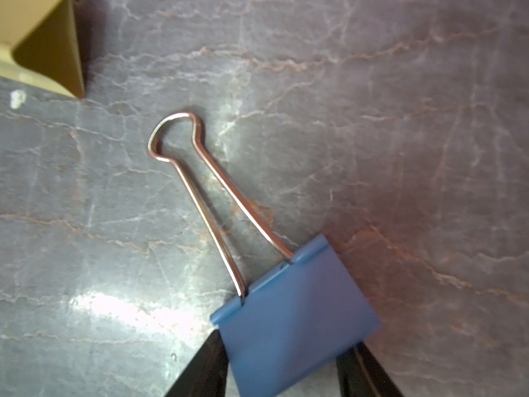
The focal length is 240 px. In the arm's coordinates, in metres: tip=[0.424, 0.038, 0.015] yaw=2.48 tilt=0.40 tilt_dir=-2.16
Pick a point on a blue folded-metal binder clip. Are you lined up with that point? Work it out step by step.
Blue folded-metal binder clip: pixel (303, 315)
Where the gripper would land: (280, 344)
Error right in the image ≈ 0.007 m
Error up in the image ≈ 0.017 m
Image right, in the arm's axes = (cos(yaw), sin(yaw)) = (cos(2.48), sin(2.48)) = (-0.789, 0.614)
Image up, in the arm's axes = (-sin(yaw), cos(yaw)) = (-0.614, -0.789)
Move = error right × image right + error up × image up = 0.007 × (-0.789, 0.614) + 0.017 × (-0.614, -0.789) = (-0.016, -0.009) m
Target = tip + move = (0.424, 0.038) + (-0.016, -0.009) = (0.408, 0.029) m
Length of the move = √((-0.016)² + (-0.009)²) = 0.018 m
Lined up (within 0.02 m)? 0.018 < 0.02, so yes
